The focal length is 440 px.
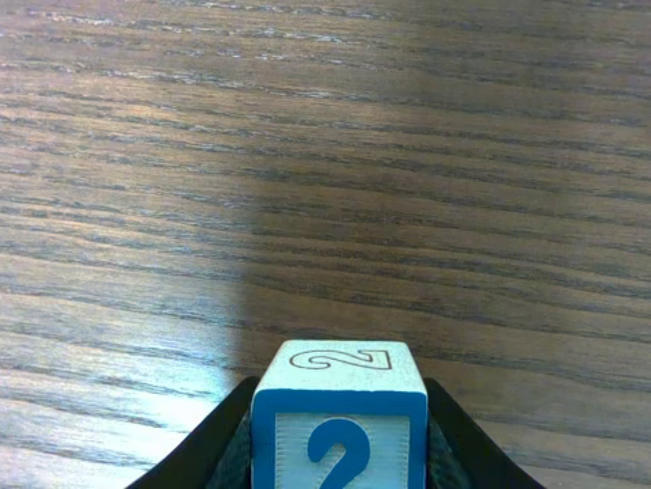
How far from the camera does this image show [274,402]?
74 millimetres

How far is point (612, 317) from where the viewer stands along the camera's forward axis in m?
0.099

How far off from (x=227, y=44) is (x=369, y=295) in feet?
0.223

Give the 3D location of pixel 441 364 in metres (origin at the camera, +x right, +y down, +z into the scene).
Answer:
(0.027, 0.028, 0.103)

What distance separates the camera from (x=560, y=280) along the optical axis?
100mm

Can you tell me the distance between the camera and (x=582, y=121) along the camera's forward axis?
0.324ft

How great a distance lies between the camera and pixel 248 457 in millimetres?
78

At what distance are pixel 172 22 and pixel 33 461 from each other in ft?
0.370

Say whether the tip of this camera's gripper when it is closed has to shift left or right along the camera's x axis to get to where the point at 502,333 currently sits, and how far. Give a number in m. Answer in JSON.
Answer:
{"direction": "right", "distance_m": 0.040}

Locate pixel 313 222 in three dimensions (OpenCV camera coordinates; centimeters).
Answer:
(-0.3, -0.5, 10.4)

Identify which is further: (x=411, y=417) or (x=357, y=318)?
(x=357, y=318)

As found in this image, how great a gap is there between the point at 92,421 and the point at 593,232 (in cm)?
12.8

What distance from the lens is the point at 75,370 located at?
0.357 feet

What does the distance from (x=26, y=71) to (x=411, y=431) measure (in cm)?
11.8

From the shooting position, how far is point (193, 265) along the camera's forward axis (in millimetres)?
106

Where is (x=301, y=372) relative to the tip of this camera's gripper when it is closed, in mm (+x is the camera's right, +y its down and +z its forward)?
(-6, -10, -14)

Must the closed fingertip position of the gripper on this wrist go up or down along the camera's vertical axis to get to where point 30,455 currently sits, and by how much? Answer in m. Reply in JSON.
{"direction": "down", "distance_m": 0.019}

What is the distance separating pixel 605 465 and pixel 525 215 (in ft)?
0.203

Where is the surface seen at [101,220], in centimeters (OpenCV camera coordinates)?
(-5.4, -0.6, 10.7)

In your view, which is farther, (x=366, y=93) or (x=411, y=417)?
(x=366, y=93)

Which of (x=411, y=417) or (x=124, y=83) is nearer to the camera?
(x=411, y=417)

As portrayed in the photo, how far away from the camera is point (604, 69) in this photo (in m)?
0.098

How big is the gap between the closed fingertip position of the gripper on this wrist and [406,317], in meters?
0.026

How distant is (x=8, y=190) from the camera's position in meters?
0.108

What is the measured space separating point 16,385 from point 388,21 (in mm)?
126
